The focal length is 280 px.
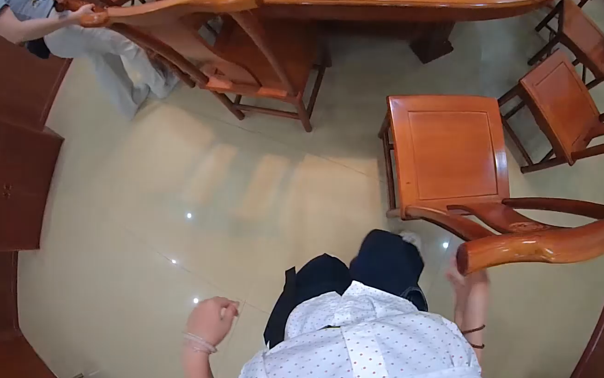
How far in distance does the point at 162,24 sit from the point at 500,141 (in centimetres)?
108.5

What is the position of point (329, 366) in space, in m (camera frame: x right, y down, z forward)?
(0.024, 0.155, 0.212)

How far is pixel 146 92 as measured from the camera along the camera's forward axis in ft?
4.907

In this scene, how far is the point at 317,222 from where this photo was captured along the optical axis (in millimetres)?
1270

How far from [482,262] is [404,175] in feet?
1.991

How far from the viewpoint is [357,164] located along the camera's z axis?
1.344 meters

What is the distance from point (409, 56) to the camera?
129.8cm

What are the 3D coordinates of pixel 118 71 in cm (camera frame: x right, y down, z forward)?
(-101.8, -65.9, 123.0)

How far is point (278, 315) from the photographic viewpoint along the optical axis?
561 millimetres

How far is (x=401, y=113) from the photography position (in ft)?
2.865

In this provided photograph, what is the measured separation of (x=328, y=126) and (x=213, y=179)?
0.634 meters

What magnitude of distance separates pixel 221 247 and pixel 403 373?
1.230 m

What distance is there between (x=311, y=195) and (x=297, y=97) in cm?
50.6

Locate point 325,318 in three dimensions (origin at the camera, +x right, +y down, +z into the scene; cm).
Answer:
(3.6, 20.0, 40.6)

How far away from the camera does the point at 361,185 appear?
51.13 inches

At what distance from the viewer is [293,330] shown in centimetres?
41.5

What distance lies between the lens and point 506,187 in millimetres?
806

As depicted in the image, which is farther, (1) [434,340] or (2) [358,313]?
(2) [358,313]

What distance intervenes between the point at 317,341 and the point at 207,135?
1.372m
